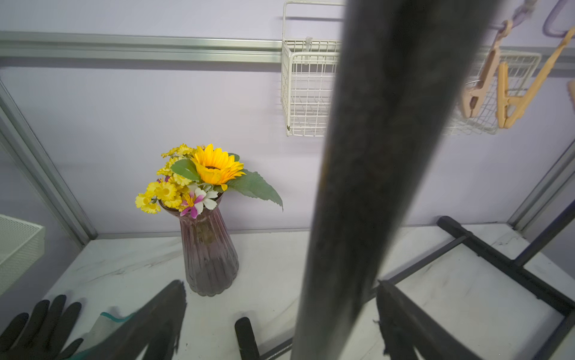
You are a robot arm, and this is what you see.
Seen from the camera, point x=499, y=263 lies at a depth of 46 centimeters.
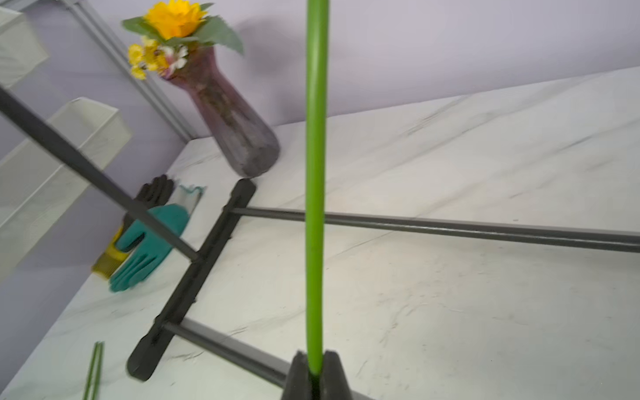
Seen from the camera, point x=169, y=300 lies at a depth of 42 centimeters.
